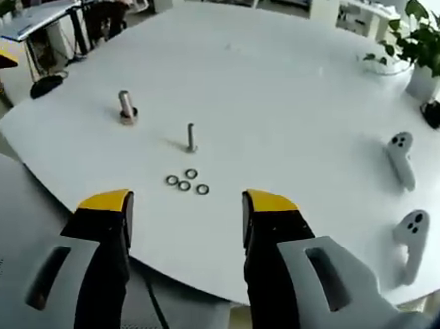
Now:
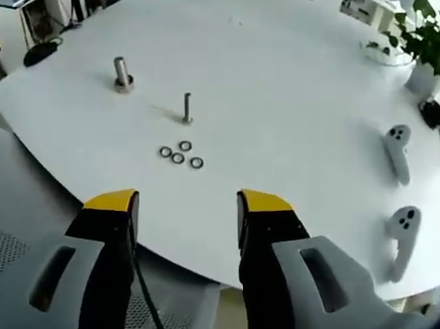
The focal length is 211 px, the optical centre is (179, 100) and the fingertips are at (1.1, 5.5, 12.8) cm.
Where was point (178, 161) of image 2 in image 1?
[185, 188]
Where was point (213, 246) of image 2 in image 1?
[219, 266]
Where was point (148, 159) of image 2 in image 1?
[155, 187]
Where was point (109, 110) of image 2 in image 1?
[114, 142]
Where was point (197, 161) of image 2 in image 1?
[203, 188]
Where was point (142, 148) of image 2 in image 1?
[149, 177]
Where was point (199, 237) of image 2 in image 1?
[206, 258]
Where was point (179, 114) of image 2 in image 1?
[184, 144]
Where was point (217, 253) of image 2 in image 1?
[224, 273]
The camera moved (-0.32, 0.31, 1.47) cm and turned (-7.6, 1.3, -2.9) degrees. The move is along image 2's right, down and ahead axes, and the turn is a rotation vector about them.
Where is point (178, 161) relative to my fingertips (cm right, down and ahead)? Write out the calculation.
Match in image 1: (185, 188)
Lens distortion: small
Corrected for the turn = (185, 188) rotated by (7.6, -1.3, 2.9) degrees = (176, 157)
Shift in y = 157 - 161 = -4 px, too small to triangulate
Depth ≈ 28.3 cm
Right of the camera ≈ -0.1 cm
Down from the camera ≈ 8.5 cm
From the fingertips = (right, down, depth) - fingertips = (-0.1, 8.5, 28.3) - (1.1, 5.5, 12.8) = (-1.2, 3.0, 15.5) cm
Is that point where the fingertips would close? no
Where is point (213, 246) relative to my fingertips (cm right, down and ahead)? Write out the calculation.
Match in image 1: (219, 266)
Lens distortion: too large to triangulate
Depth ≈ 20.1 cm
Right of the camera ≈ 4.0 cm
Down from the camera ≈ 17.0 cm
From the fingertips = (right, down, depth) - fingertips = (4.0, 17.0, 20.1) - (1.1, 5.5, 12.8) = (2.9, 11.5, 7.3) cm
Is that point where the fingertips would close? no
